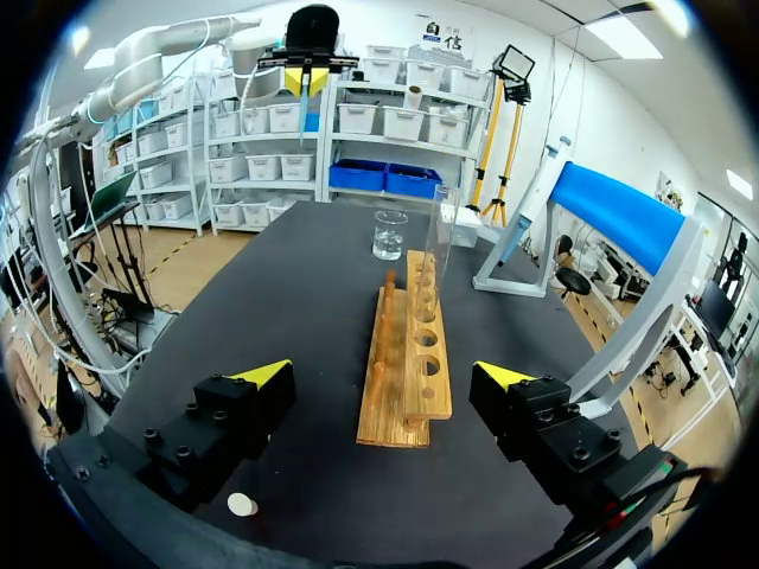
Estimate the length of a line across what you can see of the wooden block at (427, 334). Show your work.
Real span ~ 3.4 cm
Edge pixels: (406, 334), (444, 334)
Span in pixels = 444 - 406 = 38 px
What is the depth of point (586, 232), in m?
2.170
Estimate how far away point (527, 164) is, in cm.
203.8
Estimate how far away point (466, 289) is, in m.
0.439
